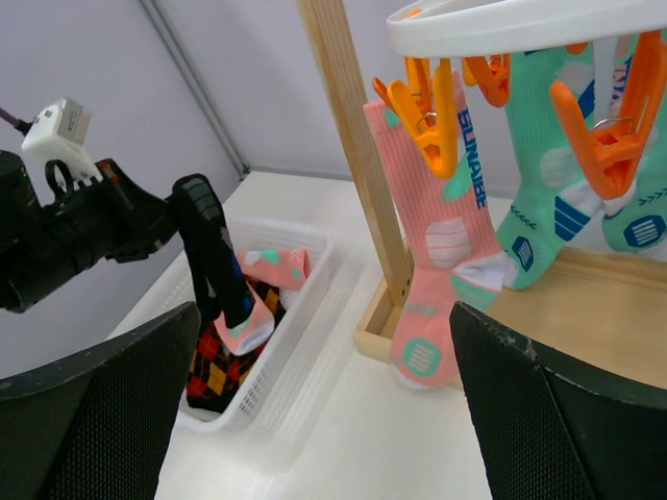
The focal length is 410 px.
For the fingers to line up with the mint sock located at <554, 203>, the hand should shift 27 cm right.
Along the tool axis, the mint sock located at <554, 203> sits beyond the tool tip by 28 cm.
